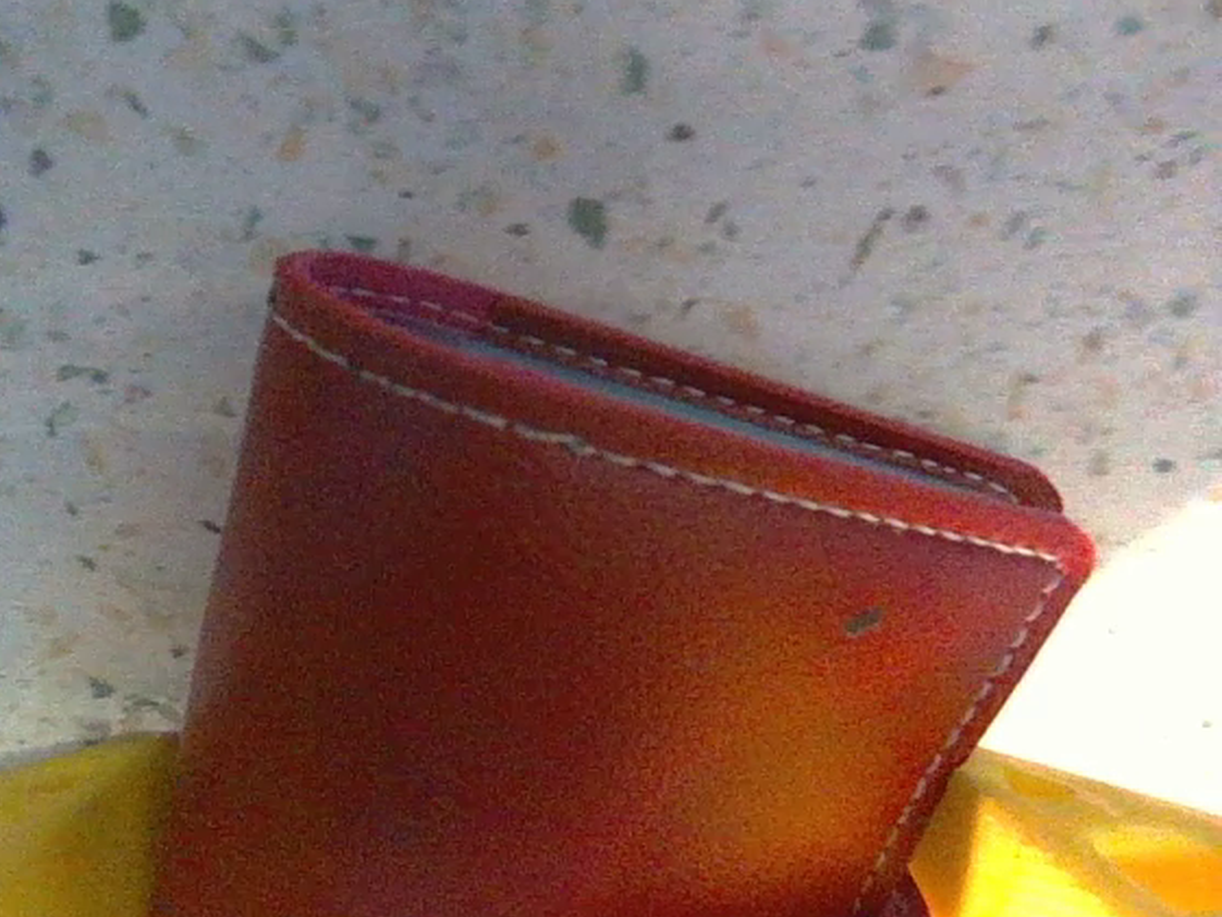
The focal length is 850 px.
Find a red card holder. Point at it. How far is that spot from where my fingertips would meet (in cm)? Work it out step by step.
Where the fingertips would meet: at (536, 785), depth ≈ 9.3 cm
Red card holder: at (615, 643), depth ≈ 5.7 cm
Ahead = object depth - fingertip depth = 5.7 - 9.3 = -3.6 cm
Right of the fingertips ≈ 0.5 cm
Down from the fingertips ≈ -2.3 cm
Straight-line distance = √(ahead² + right² + down²) = √((-3.6)² + 0.5² + (-2.3)²) = 4.3 cm
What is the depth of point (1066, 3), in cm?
6.7
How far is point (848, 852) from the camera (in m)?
0.07
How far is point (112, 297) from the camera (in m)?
0.07
